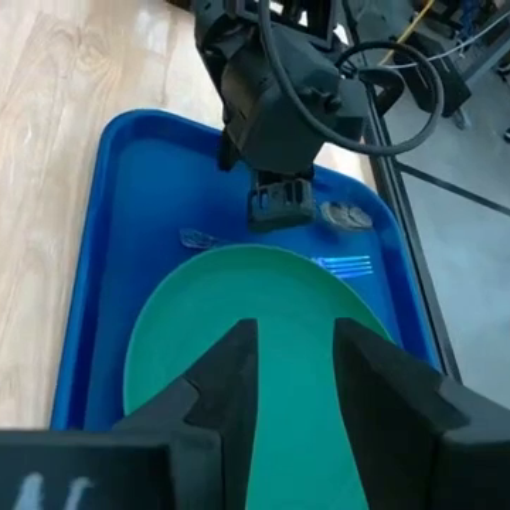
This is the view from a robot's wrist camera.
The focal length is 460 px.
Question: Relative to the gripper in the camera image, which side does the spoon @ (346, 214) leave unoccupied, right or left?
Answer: left

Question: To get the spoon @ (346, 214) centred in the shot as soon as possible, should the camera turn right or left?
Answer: right

